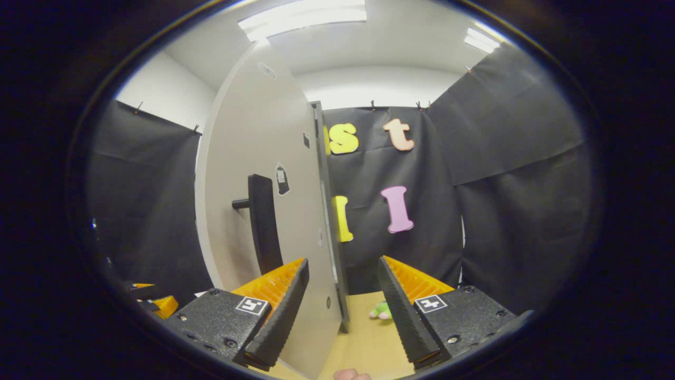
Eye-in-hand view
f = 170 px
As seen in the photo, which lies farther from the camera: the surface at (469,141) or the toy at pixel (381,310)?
the surface at (469,141)
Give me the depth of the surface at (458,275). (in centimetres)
87.4 centimeters
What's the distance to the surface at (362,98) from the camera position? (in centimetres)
129.0 centimeters
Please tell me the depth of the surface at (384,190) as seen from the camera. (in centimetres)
104.4 centimeters
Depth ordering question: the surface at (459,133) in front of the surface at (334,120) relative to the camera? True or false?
true
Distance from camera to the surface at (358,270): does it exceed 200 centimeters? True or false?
false
